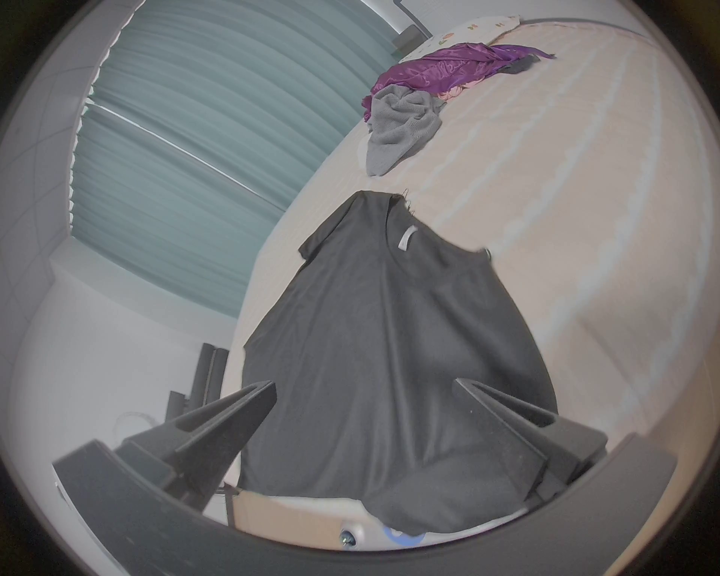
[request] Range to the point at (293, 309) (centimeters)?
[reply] approx. 39.5 centimeters
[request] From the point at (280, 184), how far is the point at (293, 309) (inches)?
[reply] approx. 55.8 inches
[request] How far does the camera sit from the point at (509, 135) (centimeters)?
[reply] approx. 16.6 centimeters
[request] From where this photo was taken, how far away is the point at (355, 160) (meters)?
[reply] approx. 0.556 meters
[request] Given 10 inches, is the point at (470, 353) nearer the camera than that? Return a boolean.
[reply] true
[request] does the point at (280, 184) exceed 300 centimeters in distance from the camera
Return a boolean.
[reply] false
